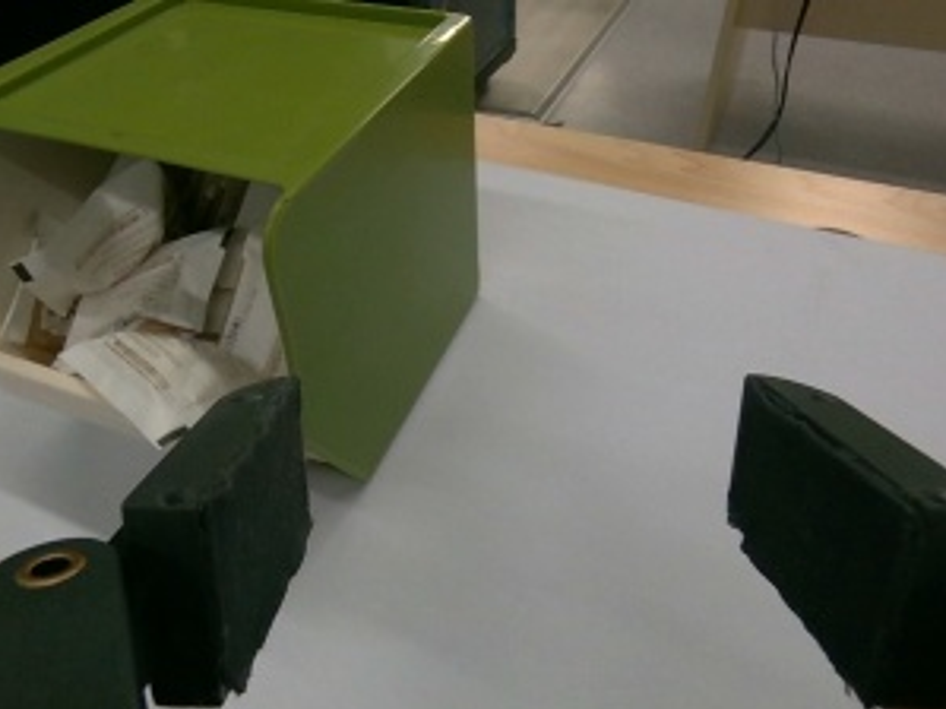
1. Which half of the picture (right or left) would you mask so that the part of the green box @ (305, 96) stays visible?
right
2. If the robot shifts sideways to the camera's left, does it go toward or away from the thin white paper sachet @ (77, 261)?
toward
